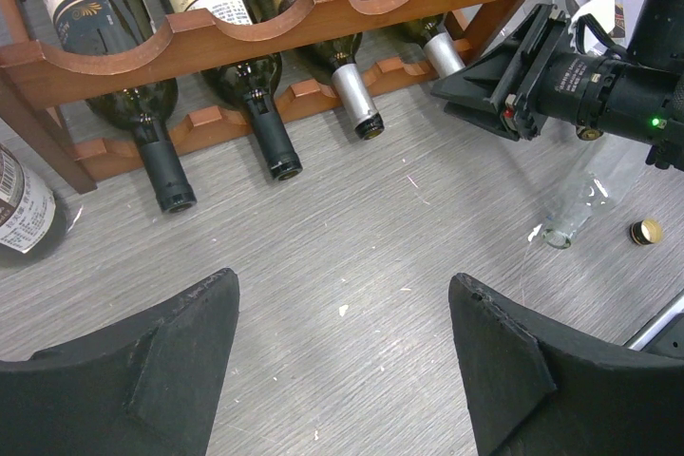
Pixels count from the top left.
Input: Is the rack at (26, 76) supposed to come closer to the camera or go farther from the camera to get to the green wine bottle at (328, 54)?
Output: farther
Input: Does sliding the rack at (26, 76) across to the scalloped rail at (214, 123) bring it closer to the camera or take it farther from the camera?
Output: farther
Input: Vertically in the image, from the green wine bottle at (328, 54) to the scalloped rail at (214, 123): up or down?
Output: down
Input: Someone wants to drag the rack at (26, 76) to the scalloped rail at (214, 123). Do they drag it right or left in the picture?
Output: right
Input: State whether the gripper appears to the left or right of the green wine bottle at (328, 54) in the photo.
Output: right
